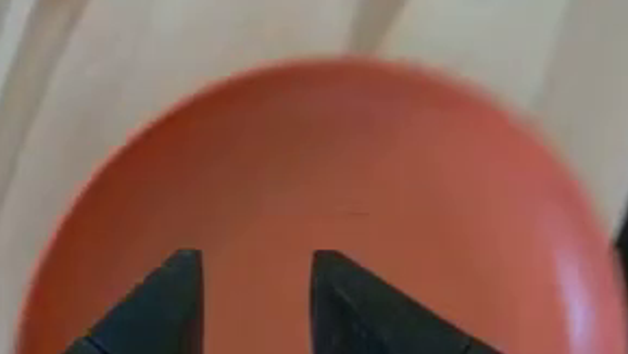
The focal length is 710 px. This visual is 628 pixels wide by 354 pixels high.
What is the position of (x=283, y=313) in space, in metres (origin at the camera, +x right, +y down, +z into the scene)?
(-0.011, 0.047, 0.245)

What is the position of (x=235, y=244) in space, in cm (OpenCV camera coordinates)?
(-2.7, 2.2, 23.6)

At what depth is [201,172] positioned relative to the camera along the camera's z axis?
221 millimetres

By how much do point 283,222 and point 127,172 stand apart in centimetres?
6.3

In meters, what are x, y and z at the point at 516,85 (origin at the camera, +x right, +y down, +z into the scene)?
(0.072, -0.033, 0.269)

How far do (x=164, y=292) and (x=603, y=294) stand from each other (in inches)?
8.00

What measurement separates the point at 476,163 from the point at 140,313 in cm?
18.3

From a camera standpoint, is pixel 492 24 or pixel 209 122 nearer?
pixel 209 122

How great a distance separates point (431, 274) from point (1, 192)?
5.93 inches

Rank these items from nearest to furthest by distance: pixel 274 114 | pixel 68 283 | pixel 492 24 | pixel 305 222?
pixel 68 283 < pixel 274 114 < pixel 305 222 < pixel 492 24

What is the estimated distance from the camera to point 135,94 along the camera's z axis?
0.223 meters

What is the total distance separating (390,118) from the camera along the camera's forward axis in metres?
0.233

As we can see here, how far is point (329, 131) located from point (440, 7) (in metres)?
0.065

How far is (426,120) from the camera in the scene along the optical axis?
0.772 feet

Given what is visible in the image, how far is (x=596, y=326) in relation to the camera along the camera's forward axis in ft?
0.843

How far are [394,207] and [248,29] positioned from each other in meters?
0.079

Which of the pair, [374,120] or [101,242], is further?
[374,120]

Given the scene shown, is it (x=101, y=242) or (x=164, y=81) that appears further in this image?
(x=164, y=81)

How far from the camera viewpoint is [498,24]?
0.868 feet

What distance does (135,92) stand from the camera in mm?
223

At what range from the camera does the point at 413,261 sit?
0.257m

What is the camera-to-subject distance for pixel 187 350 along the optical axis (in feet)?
0.260

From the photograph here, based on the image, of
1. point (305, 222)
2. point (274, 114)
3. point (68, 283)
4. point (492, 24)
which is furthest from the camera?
point (492, 24)
